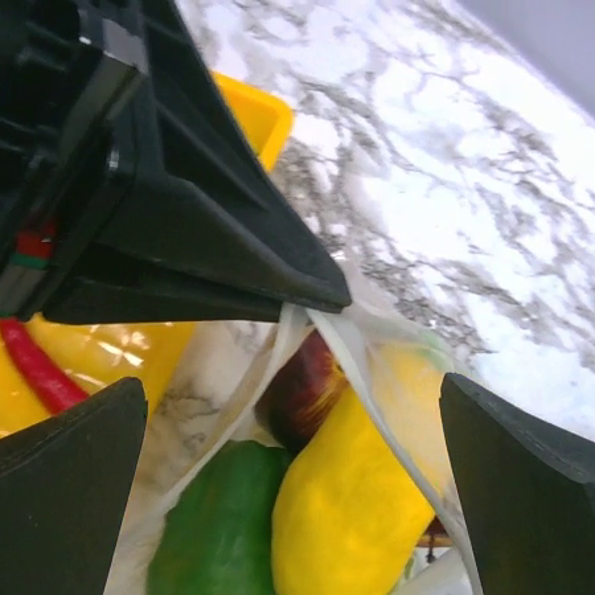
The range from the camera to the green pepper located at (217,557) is 218 millimetres.
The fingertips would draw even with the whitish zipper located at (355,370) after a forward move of 14 millimetres.
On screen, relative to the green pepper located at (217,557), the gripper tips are higher.
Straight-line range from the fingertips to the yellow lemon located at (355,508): 76 millimetres.
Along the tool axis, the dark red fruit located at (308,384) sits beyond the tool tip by 56 millimetres.
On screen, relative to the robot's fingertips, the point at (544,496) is lower.
